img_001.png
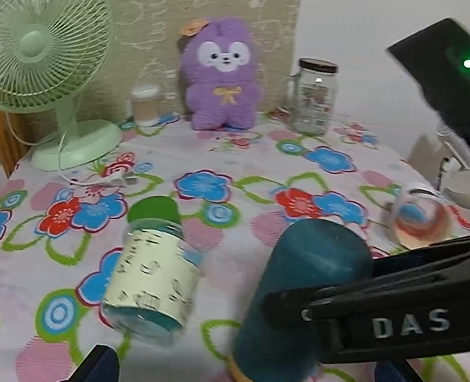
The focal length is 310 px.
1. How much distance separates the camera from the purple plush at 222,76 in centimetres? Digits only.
51.4
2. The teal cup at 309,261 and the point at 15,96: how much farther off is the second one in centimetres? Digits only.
19.4
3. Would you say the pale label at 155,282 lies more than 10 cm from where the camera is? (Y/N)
Y
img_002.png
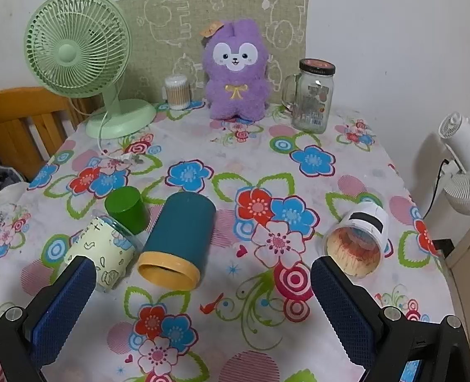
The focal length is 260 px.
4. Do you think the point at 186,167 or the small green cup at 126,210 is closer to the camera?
small green cup at 126,210
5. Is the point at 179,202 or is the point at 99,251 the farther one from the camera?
point at 179,202
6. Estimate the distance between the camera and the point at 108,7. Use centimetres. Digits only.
30.1
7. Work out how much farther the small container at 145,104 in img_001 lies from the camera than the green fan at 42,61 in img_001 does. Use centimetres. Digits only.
23.8
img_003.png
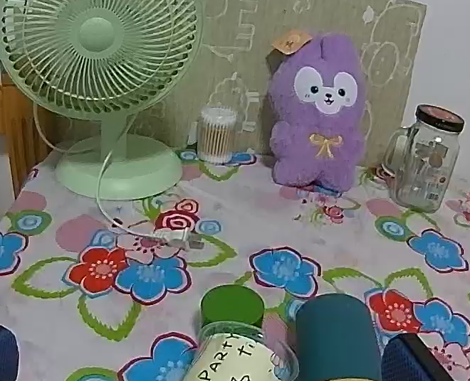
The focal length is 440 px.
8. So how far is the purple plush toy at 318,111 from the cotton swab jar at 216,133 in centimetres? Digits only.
15.0
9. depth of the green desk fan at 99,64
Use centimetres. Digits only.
40.6
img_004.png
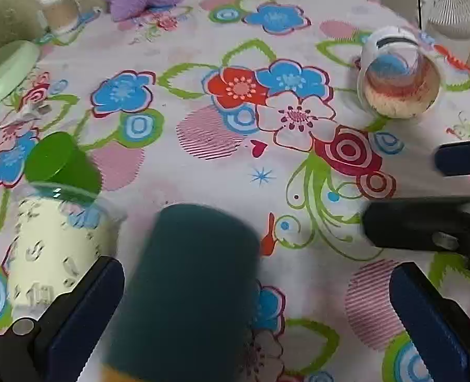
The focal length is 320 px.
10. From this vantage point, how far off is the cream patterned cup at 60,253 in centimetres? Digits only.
15.3
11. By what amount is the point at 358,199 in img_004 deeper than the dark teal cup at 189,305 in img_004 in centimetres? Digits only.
8.1
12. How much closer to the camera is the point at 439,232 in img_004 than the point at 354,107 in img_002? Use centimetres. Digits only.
51.8
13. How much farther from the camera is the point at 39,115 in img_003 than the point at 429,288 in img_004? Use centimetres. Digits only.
50.6
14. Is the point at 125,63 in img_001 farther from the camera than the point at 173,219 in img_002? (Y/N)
Y
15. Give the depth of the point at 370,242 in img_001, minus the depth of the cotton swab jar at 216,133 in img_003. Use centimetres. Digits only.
-30.4
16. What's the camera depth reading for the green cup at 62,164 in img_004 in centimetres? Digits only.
20.2
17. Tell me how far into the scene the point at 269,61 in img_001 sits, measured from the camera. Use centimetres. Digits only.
61.5
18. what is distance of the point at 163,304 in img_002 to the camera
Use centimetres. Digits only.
25.1
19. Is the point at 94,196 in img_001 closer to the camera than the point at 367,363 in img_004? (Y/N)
N
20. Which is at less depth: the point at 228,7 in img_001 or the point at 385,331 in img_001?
point at 385,331 in img_001
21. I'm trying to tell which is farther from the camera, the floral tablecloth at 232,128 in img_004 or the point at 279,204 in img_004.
floral tablecloth at 232,128 in img_004
